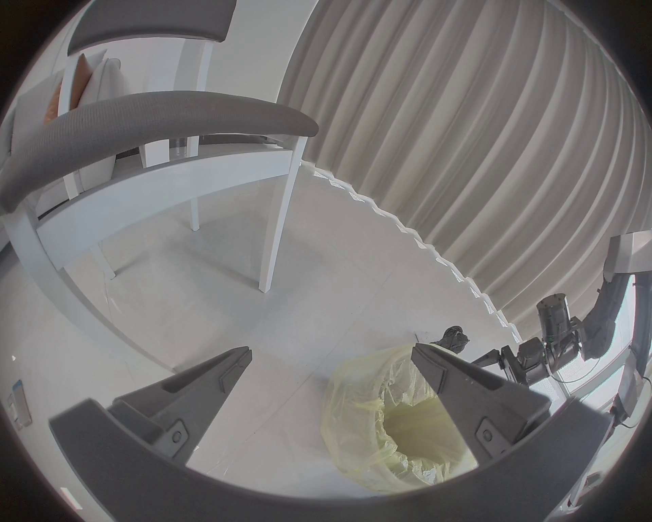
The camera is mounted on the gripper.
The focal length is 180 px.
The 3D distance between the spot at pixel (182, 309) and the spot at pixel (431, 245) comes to 143.4 centimeters.
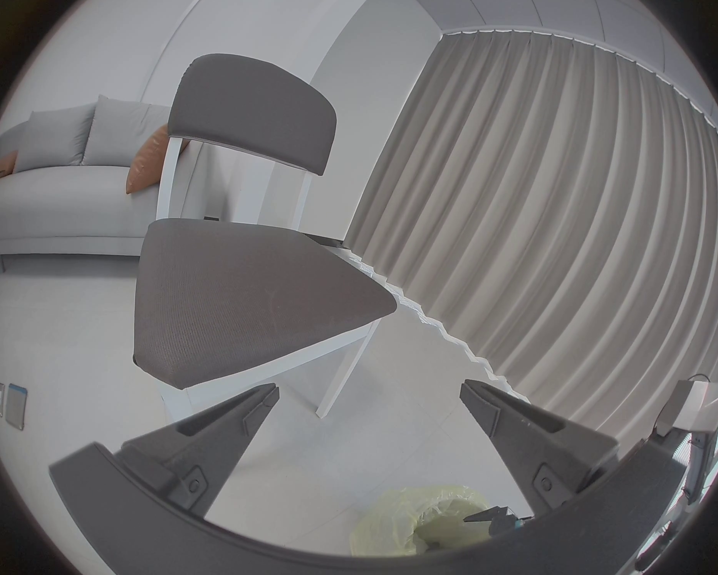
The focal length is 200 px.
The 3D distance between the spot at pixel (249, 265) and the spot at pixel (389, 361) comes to 66.7 centimeters.
